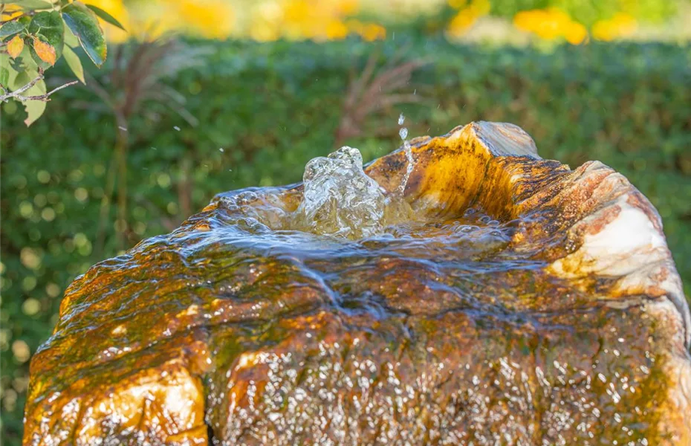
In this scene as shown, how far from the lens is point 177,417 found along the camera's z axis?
1413 millimetres

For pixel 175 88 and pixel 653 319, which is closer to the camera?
pixel 653 319

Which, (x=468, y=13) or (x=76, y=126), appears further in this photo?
(x=468, y=13)

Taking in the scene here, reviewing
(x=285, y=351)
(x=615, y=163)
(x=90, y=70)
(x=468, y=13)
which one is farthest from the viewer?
(x=468, y=13)

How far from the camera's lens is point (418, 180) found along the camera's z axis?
7.66 feet

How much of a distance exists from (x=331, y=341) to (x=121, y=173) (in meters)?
3.36

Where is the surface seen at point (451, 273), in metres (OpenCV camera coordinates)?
(0.21, 0.10, 1.59)

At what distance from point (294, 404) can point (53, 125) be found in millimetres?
3697

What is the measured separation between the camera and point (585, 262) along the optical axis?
5.23ft

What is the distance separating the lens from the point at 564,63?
209 inches

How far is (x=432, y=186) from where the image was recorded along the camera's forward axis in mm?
2305

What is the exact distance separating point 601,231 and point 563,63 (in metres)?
4.00

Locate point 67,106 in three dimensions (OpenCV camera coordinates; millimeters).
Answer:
(-1629, -681, 4598)

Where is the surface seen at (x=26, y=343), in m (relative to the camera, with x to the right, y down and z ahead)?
(-1.86, 0.70, 4.58)

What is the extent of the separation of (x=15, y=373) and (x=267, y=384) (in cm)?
368

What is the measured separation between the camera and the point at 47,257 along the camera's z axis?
464 centimetres

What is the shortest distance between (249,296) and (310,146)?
3452 mm

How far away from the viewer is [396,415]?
1.43 metres

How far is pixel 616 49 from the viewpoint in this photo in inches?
235

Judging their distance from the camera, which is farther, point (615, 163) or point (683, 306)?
point (615, 163)

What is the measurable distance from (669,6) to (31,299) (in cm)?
1378

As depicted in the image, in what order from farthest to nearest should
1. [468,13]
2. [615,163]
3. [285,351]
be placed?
1. [468,13]
2. [615,163]
3. [285,351]

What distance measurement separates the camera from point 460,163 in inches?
87.9
